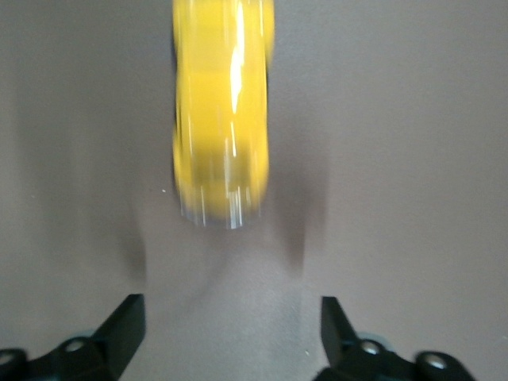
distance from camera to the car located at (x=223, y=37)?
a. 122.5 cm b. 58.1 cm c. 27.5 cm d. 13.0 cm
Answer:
d
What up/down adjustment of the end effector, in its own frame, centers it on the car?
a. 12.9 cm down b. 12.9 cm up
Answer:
b
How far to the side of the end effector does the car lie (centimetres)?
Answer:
0.3 cm to the left.
